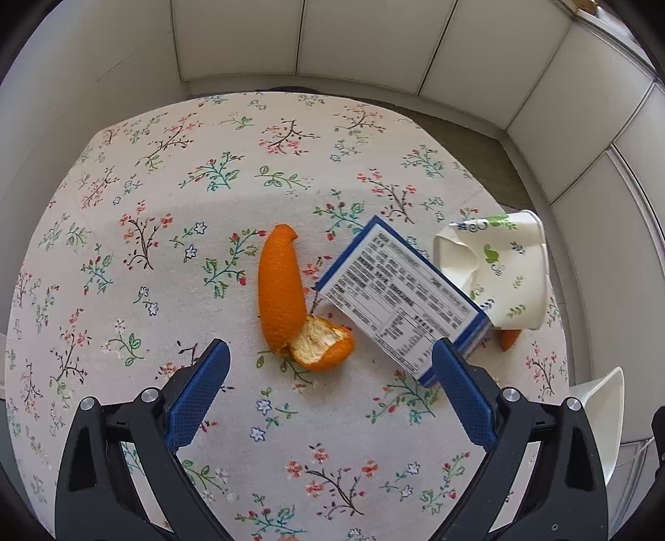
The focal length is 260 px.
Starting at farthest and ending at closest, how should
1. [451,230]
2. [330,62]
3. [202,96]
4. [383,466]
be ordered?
[202,96]
[330,62]
[451,230]
[383,466]

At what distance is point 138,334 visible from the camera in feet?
0.434

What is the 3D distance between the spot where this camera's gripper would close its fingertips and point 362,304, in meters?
0.029

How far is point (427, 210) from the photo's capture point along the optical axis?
20.8 cm

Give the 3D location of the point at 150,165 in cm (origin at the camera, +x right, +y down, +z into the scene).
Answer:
(-16.8, -9.8, 17.8)

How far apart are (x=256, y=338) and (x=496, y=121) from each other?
1066 millimetres

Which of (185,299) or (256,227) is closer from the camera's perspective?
(185,299)

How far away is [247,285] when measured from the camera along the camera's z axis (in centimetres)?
16.0

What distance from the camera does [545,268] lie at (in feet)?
0.423

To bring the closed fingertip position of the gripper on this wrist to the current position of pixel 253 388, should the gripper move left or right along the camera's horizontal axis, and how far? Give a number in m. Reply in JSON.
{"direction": "left", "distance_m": 0.046}

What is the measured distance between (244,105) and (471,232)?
251 mm

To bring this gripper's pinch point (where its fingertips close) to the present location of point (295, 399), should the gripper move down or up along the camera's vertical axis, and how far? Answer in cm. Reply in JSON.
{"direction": "down", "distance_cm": 4.0}

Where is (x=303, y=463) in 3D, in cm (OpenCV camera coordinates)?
(-1.7, 11.3, 12.0)

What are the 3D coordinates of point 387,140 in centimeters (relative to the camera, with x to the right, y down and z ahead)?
(5.8, -13.8, 24.1)

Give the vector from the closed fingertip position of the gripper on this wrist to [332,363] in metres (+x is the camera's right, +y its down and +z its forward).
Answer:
(0.000, 0.014, 0.001)

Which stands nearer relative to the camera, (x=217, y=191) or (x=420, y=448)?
(x=420, y=448)

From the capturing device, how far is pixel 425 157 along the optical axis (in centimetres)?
24.1

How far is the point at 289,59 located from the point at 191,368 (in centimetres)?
83.8

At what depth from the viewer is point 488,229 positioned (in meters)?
0.150

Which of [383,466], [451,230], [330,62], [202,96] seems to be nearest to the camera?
[383,466]

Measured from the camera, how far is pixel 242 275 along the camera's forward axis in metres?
0.162

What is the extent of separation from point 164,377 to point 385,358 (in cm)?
14.3

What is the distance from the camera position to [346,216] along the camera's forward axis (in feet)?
0.610

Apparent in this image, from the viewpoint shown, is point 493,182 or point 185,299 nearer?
point 185,299

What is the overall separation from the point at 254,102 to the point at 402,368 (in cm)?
28.8

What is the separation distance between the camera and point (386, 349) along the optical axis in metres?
0.143

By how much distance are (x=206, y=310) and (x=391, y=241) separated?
121 mm
